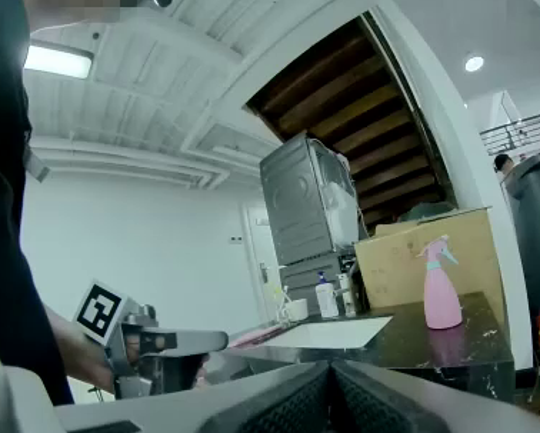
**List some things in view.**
Spray bottle, cardboard box, stacked machines, white cup, gripper, counter

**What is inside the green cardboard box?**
The cardboard box is tan, not green, and its contents can't be seen.

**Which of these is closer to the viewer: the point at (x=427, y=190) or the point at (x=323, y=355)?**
point at (x=323, y=355)

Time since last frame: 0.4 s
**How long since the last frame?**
0.4 s

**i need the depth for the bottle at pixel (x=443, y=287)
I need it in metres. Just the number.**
0.34

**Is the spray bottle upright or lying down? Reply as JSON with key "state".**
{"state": "upright"}

